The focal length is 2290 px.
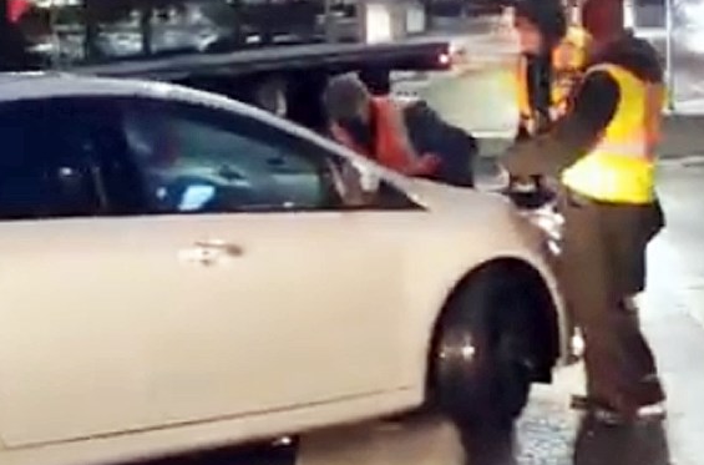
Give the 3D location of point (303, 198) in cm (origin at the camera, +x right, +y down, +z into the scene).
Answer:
(-18, -13, 859)

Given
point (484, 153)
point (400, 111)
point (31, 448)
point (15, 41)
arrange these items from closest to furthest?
point (31, 448) < point (400, 111) < point (15, 41) < point (484, 153)

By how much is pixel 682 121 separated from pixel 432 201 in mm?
18673

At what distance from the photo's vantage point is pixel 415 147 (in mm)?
11819

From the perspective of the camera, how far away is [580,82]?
912 cm

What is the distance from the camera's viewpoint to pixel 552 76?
1281 cm

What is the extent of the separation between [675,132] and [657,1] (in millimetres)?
51670

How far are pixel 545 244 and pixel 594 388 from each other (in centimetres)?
63

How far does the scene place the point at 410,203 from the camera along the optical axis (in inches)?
351

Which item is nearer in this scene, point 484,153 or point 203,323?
point 203,323

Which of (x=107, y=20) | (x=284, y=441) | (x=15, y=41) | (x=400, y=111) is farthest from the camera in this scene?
(x=107, y=20)

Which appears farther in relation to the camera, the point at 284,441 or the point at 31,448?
the point at 284,441

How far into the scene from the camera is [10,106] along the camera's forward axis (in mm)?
7922

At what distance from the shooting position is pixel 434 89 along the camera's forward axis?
3521 cm

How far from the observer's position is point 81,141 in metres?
8.03

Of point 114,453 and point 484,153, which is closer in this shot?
point 114,453

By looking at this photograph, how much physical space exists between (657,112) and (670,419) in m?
1.26

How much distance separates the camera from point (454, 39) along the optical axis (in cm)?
4368

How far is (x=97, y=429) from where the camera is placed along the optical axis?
25.6 feet

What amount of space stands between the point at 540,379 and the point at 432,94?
2468 centimetres

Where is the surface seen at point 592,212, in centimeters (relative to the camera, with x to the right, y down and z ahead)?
(99, -8, 935)

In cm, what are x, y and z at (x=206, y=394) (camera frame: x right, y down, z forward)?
(-51, 57, 807)

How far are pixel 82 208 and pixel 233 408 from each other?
0.92 m
